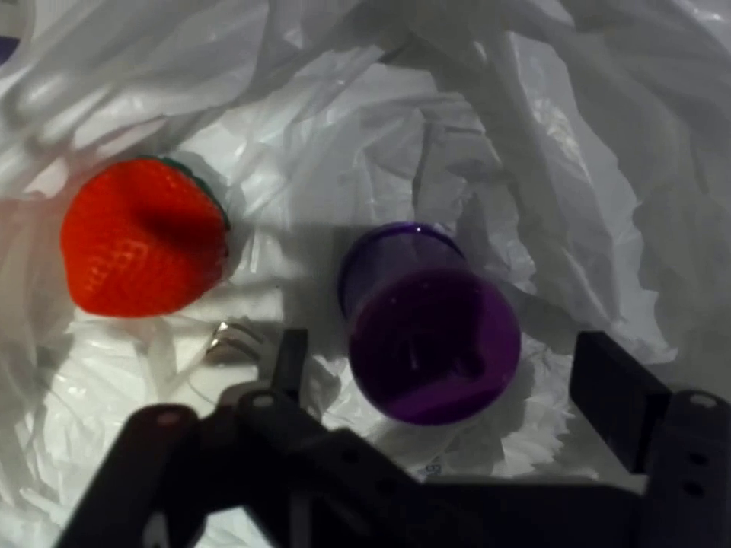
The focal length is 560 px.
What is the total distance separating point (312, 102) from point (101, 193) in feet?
0.214

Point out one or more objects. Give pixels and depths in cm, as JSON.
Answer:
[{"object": "purple jar", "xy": [435, 349], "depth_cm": 13.9}]

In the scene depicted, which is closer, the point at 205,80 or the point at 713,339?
the point at 205,80

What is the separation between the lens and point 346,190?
0.180 m

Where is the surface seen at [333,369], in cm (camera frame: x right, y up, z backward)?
(-1.1, -3.3, -19.4)

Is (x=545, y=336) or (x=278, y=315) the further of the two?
(x=545, y=336)

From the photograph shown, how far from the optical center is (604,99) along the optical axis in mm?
179

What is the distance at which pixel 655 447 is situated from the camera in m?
0.098

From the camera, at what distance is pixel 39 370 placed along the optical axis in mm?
182

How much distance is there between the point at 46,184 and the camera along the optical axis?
0.440 ft

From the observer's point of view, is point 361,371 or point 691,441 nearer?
point 691,441

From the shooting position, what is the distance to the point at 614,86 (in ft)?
0.583

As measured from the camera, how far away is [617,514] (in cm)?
9.0

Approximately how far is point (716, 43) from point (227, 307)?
0.546 feet

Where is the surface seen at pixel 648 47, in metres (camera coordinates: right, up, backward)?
(0.085, 0.068, -0.173)

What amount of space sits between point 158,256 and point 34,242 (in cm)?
3.9

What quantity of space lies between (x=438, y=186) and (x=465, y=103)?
26 millimetres

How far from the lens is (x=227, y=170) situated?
169 millimetres
